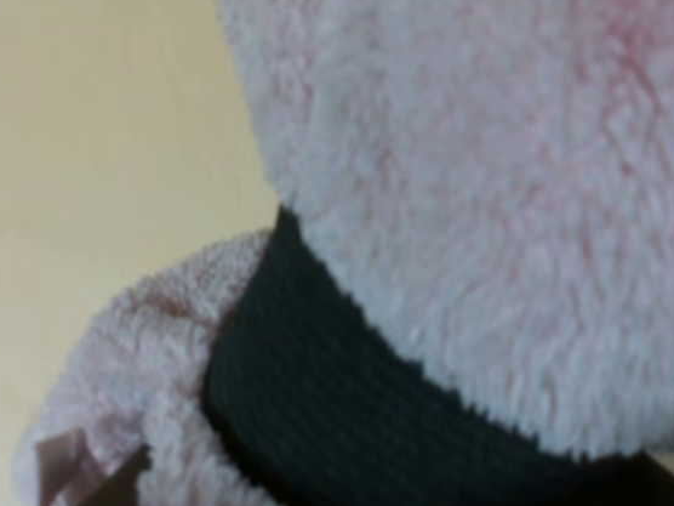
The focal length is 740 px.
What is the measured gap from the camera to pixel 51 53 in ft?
0.668

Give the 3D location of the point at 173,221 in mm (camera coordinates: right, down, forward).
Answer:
(-46, -9, 210)

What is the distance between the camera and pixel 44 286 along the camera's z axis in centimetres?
22.3

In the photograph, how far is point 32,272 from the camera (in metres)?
0.222

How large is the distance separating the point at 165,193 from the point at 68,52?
1.77 inches

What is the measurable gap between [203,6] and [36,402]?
0.131 metres

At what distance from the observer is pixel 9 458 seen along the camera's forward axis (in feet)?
0.797

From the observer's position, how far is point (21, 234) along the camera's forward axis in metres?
0.220

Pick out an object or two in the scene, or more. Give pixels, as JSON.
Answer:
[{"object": "black band", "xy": [350, 407]}]

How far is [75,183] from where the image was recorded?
0.696ft

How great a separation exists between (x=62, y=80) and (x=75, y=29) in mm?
14

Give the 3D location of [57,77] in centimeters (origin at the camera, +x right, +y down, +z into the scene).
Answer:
(-7.6, -4.8, 20.5)

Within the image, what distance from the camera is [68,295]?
0.730 ft

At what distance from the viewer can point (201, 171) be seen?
20.5cm

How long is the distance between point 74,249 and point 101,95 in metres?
0.046
